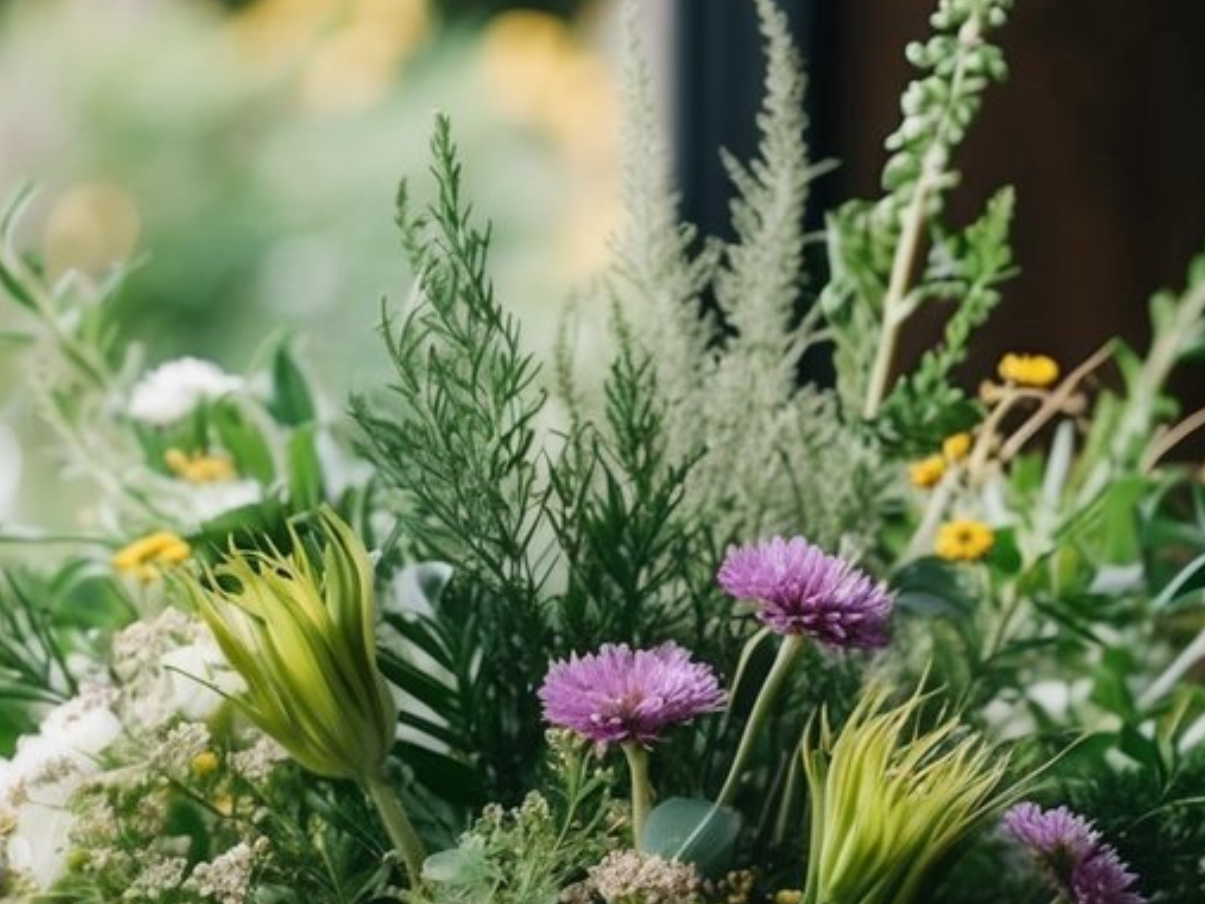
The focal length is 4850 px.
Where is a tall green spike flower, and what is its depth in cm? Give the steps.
Position in the image: (310, 657)
Opposite edges: (265, 550), (412, 871)
Apparent size = √((412 − 265)² + (871 − 550)²) = 353 px
Actual size ≈ 8.9 cm
Distance from the camera = focal length × actual size / apparent size = 4850 × 8.9 / 353 = 122.3 cm
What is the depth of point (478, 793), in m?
1.286
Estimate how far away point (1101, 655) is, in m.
1.387
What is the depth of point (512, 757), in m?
1.289
